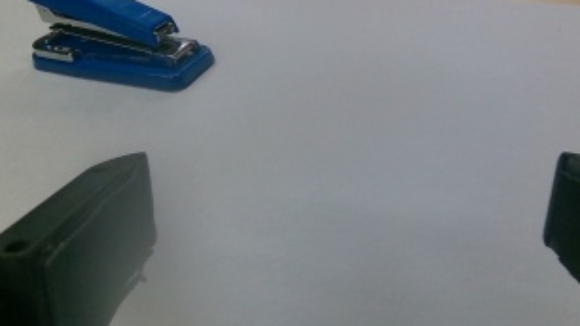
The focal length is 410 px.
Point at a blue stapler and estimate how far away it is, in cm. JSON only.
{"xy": [110, 42], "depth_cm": 27.8}
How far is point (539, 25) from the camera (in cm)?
31.3
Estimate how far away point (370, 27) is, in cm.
32.8
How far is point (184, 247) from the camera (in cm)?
17.3
